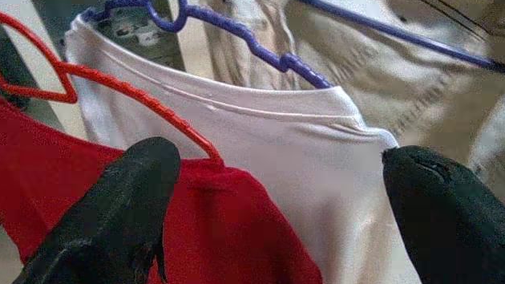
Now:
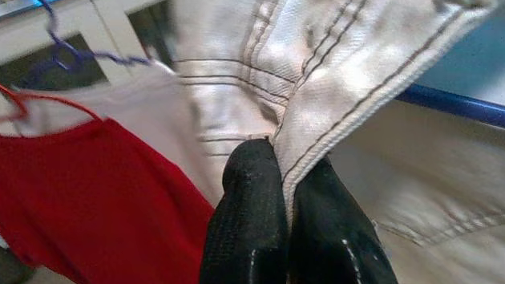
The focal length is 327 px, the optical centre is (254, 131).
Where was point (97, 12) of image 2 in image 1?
out of view
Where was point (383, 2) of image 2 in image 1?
out of view
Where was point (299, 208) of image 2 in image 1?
on the gripper
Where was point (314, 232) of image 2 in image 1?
on the gripper
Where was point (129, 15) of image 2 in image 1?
out of view
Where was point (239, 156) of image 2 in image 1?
on the gripper
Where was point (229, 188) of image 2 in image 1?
on the gripper
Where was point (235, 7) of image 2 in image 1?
out of view
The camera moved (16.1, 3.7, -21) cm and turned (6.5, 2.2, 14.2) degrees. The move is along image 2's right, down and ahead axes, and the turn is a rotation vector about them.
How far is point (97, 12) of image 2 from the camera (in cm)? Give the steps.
Match in image 1: out of view, so can't triangulate
Depth ≈ 82.8 cm
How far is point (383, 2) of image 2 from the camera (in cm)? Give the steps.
Match in image 1: out of view, so can't triangulate
Depth ≈ 7.2 cm
